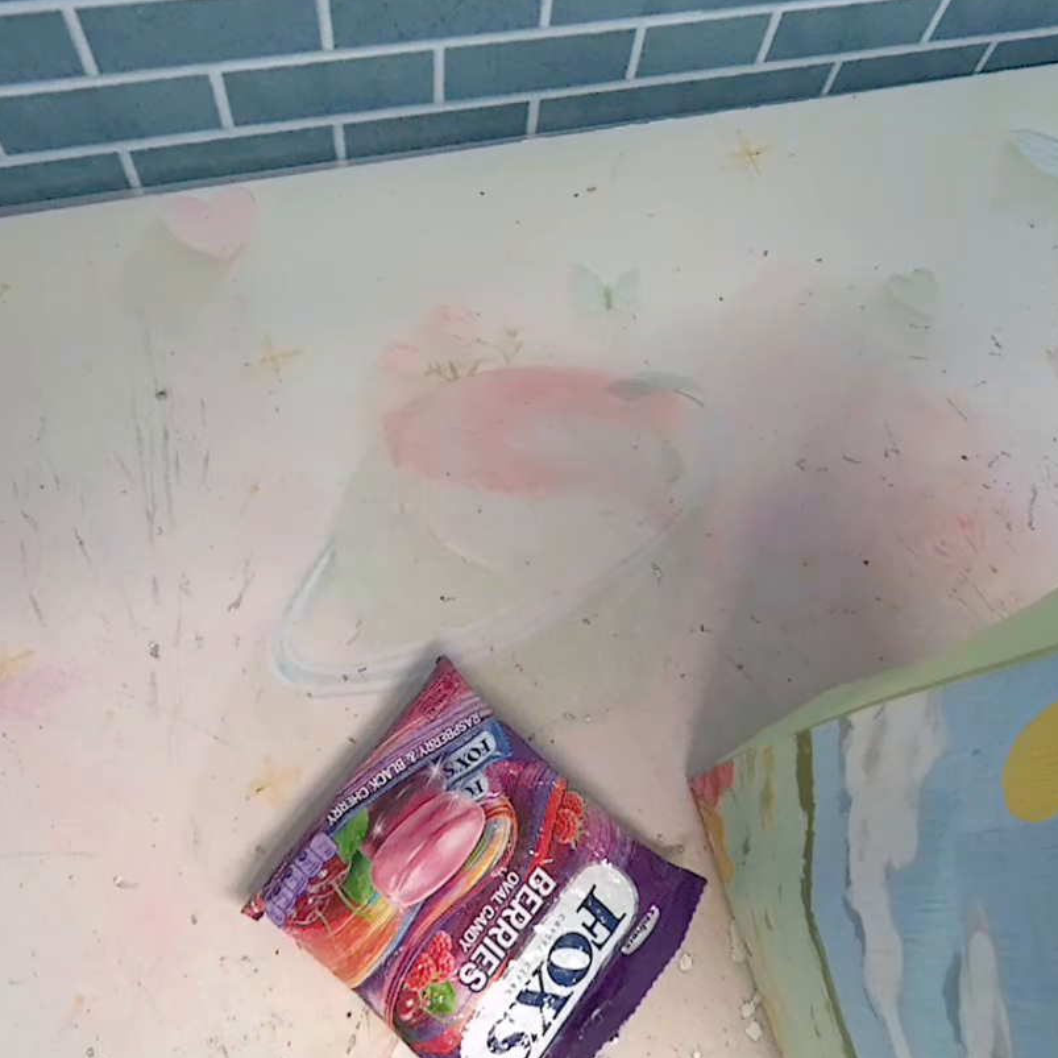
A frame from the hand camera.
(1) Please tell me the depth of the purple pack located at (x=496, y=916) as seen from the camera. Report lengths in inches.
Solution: Roughly 14.7 in from the viewpoint.
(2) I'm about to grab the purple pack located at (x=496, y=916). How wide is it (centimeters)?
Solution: About 15.2 cm, judging by the image.
